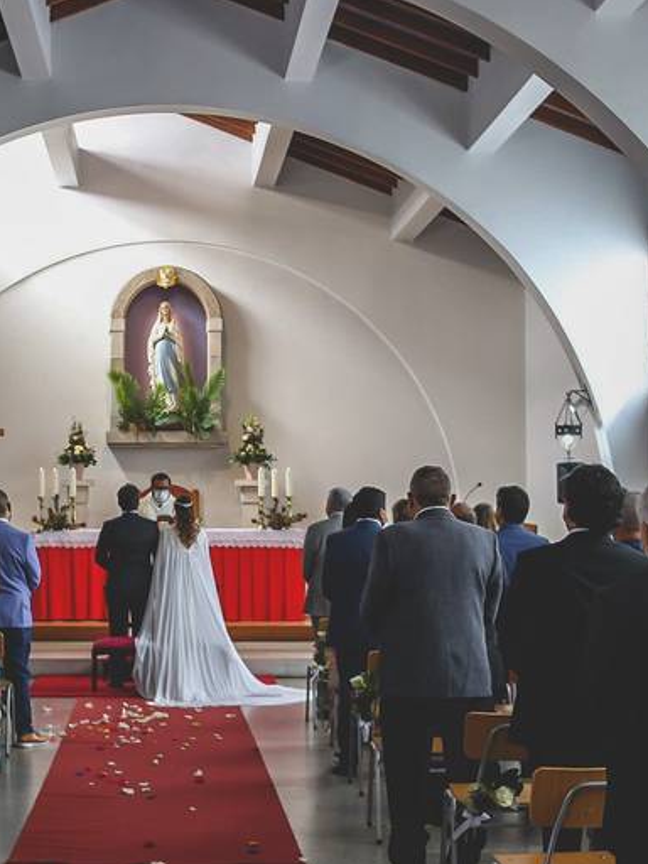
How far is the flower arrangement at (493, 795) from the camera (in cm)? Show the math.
Endpoints: (471, 792), (521, 792)
Actual span ≈ 17.8 cm
Apparent span = 521 - 471 = 50 px
Focal length ≈ 1380 px
Depth = focal length · actual span / apparent span = 1380 · 17.8 / 50 = 491.3 cm
